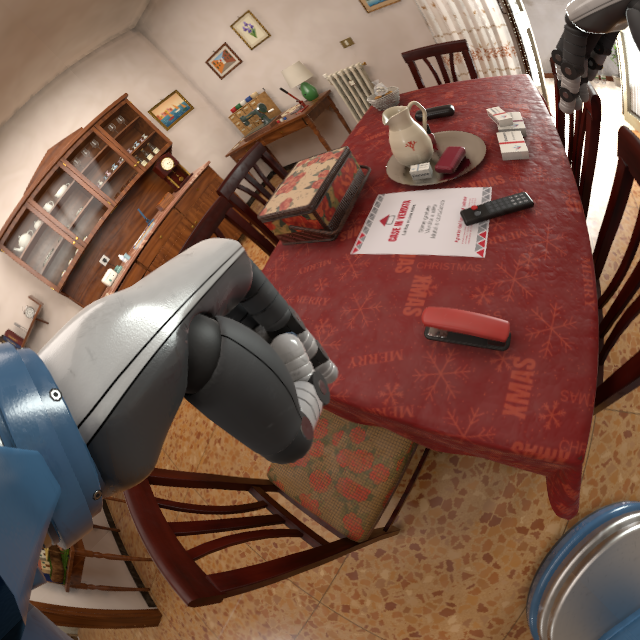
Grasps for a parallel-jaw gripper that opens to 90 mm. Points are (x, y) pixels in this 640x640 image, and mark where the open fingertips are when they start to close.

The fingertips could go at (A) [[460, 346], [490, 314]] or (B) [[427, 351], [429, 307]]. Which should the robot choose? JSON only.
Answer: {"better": "A", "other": "off_balance"}

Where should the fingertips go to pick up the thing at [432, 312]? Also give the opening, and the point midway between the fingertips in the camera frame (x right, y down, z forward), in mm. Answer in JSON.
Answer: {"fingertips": [[464, 352], [468, 306]], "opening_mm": 80, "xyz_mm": [228, 14, 403]}

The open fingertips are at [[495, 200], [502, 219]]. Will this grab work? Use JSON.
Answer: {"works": true}

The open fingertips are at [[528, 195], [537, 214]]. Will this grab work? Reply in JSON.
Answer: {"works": false, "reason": "off_balance"}

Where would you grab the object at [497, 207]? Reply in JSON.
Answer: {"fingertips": [[488, 200], [500, 222]]}

